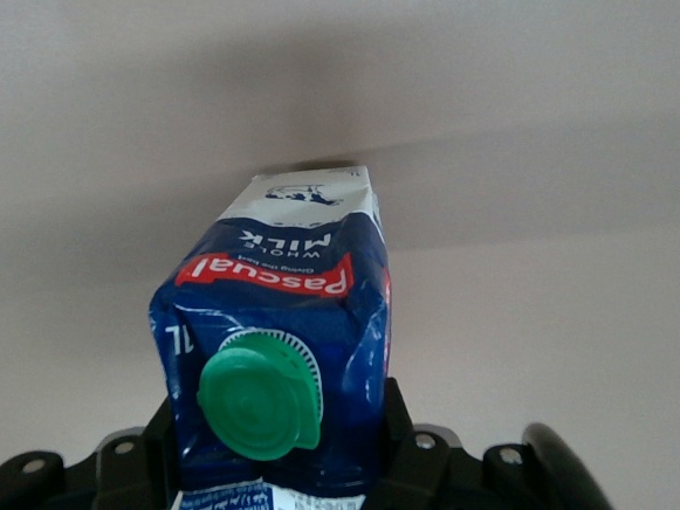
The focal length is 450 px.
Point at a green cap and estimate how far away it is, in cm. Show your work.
Pixel: (258, 398)
Endpoints: (233, 340), (285, 453)
Size in the image = sqrt((285 - 233)^2 + (453 - 340)^2) = 124 px
True size ≈ 3.3 cm
Depth = focal length * true size / size in the image = 450 * 3.3 / 124 = 12.0 cm
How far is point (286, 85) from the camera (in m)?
0.292
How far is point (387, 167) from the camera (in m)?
0.310
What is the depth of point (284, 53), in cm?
28.2
